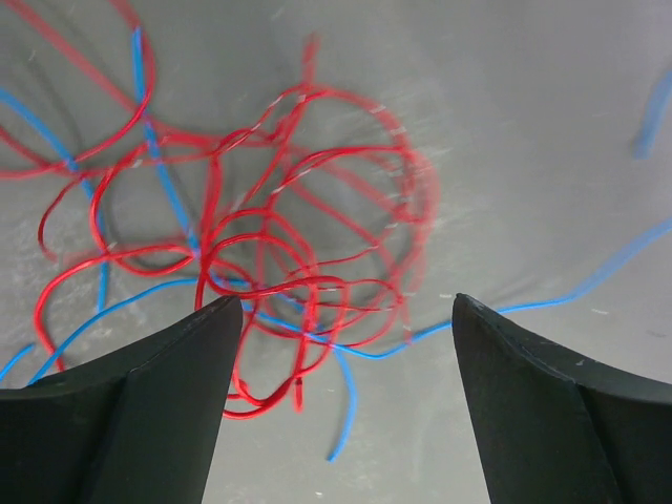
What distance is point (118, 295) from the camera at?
About 7.4 inches.

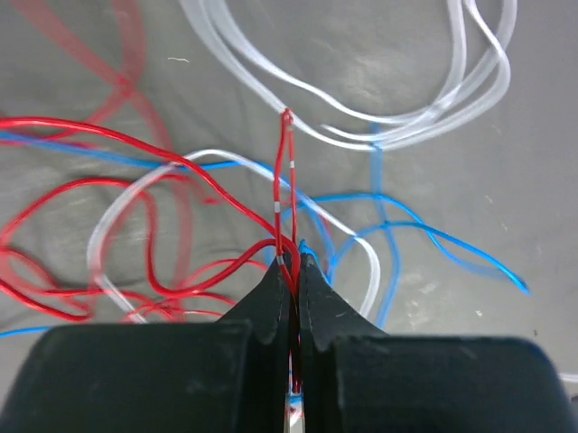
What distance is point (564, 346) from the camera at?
About 10.1 inches.

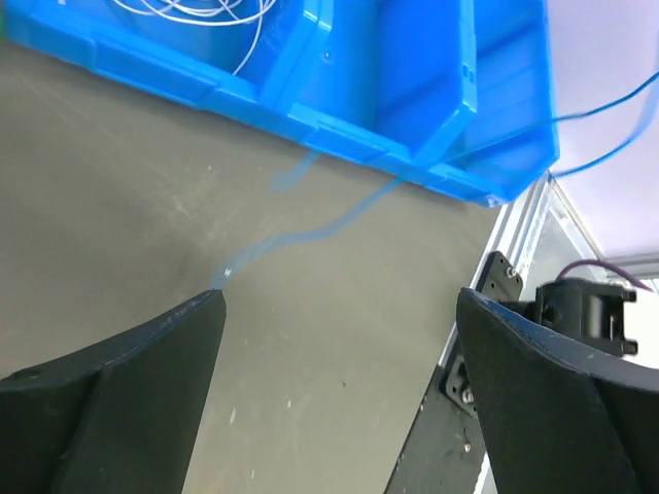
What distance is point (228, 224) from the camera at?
About 12.3 inches.

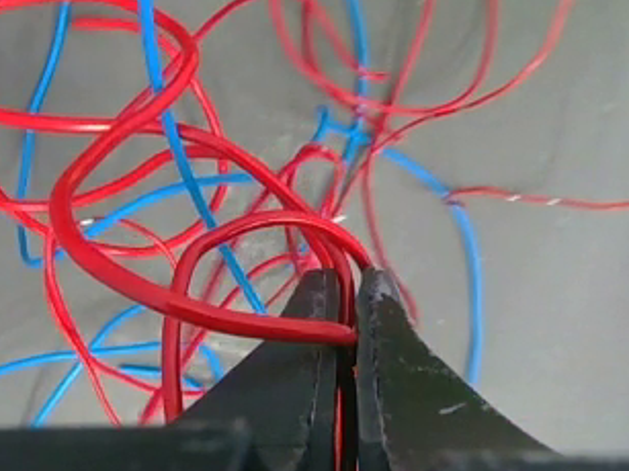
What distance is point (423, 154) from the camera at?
About 10.9 inches.

